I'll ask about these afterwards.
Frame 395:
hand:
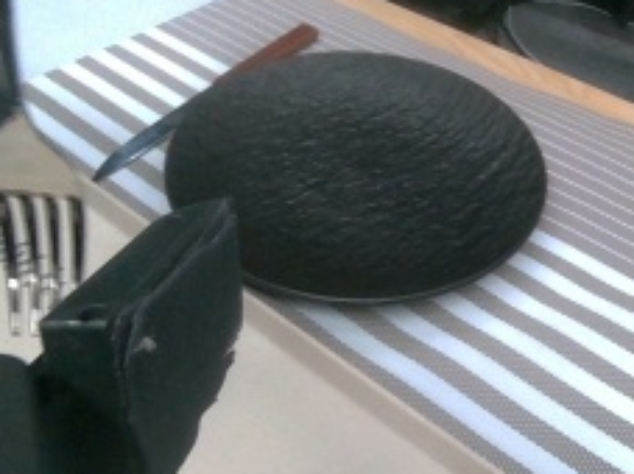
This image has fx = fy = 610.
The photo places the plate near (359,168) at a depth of 13.8 in.
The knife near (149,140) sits 14.9 in from the camera.
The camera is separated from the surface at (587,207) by 13.3 in.
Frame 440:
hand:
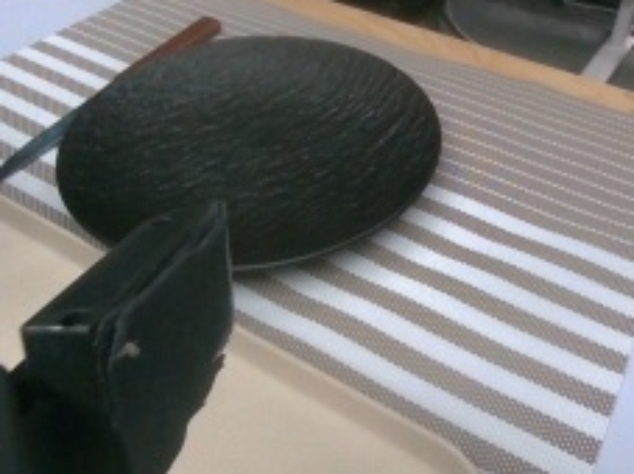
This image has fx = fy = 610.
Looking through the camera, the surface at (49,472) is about 2.8 in away.
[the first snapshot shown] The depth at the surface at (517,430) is 9.8 in.
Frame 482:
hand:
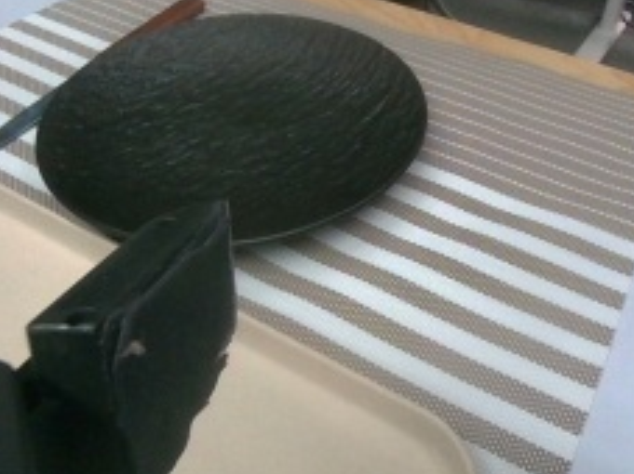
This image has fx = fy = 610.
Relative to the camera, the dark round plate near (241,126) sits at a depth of 14.0 in.
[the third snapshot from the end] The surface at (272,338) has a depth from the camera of 10.9 in.
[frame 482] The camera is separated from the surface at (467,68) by 16.0 in.
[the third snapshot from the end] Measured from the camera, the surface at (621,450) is 9.5 in away.
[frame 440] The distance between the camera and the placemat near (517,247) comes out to 12.0 in.
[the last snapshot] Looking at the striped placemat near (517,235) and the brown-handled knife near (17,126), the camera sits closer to the striped placemat.
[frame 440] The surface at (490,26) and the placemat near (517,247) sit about 63.5 in from each other.
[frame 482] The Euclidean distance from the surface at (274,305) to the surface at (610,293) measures 6.1 in.
